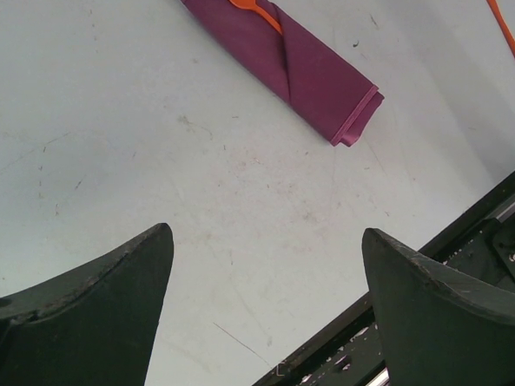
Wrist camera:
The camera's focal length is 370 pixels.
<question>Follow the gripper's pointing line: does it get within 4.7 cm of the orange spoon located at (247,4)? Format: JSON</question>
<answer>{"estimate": false}</answer>
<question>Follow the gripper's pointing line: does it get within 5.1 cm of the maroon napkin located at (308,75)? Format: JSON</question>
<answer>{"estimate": false}</answer>
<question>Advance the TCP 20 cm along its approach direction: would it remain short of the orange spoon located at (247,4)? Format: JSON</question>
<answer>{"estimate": true}</answer>
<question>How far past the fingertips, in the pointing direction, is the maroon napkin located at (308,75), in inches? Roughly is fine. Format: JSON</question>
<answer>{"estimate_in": 11}</answer>
